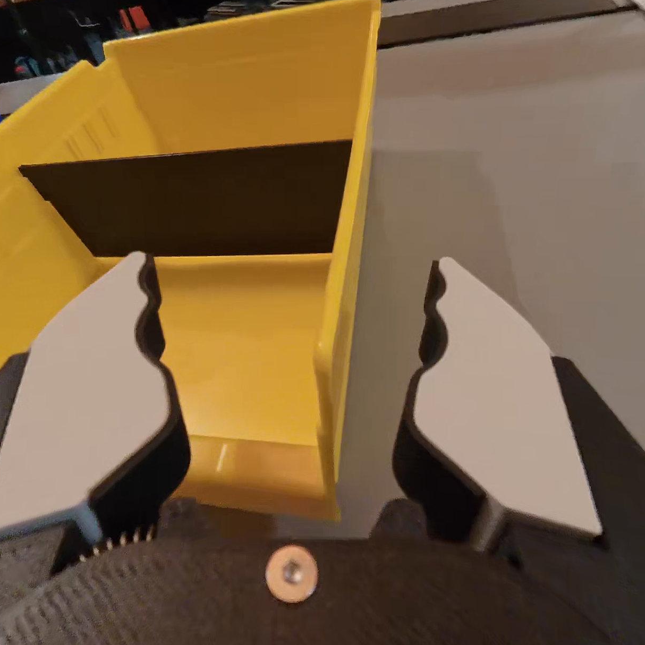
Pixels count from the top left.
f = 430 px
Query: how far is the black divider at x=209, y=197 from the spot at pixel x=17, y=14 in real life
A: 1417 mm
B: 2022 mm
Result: B
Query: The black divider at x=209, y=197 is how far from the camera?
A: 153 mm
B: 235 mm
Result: B
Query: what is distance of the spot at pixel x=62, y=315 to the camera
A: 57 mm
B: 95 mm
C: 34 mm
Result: B
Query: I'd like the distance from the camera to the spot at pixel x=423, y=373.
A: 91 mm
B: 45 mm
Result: A
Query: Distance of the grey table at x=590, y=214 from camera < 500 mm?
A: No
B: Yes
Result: B
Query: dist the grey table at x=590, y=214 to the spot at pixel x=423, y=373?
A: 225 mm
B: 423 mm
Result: A
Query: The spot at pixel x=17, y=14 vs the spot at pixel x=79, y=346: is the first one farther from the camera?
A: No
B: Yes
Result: B
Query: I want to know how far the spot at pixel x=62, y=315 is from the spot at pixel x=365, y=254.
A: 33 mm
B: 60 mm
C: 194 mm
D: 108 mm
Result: C
